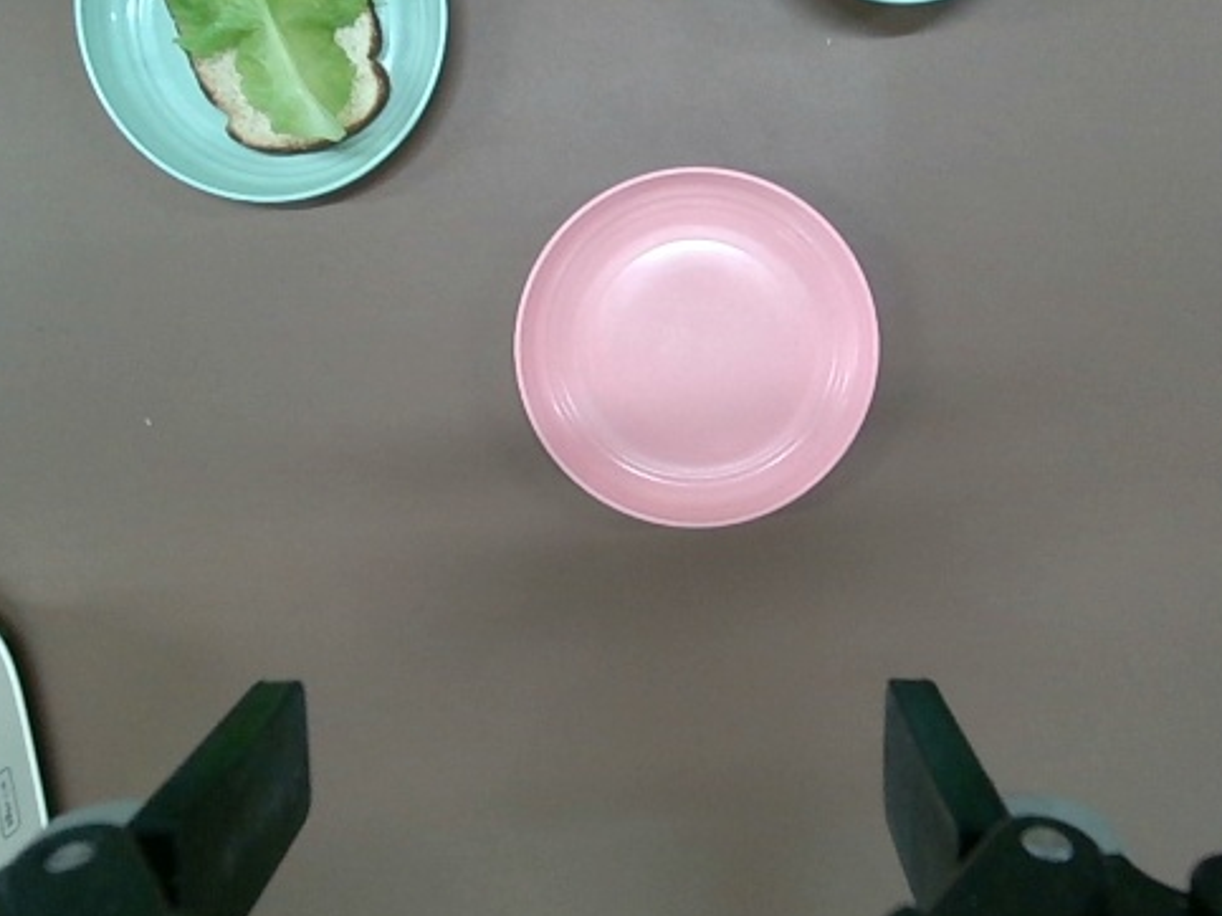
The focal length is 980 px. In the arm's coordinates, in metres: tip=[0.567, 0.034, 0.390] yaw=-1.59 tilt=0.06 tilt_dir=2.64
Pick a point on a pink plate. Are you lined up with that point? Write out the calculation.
Pink plate: at (699, 350)
Going straight down, the gripper lands at: (662, 343)
Offset right in the picture ≈ 0.020 m
Offset up in the picture ≈ -0.005 m
Picture right, in the arm's axes = (cos(yaw), sin(yaw)) = (cos(-1.59), sin(-1.59)) = (-0.019, -1.000)
Picture up, in the arm's axes = (-sin(yaw), cos(yaw)) = (1.000, -0.019)
Move = offset right × picture right + offset up × picture up = 0.020 × (-0.019, -1.000) + (-0.005) × (1.000, -0.019) = (-0.005, -0.020) m
Goal = tip + move = (0.567, 0.034) + (-0.005, -0.020) = (0.562, 0.014) m
Distance to move = √((-0.005)² + (-0.020)²) = 0.021 m
Lined up (within 0.02 m)? 0.021 ≥ 0.02, so no
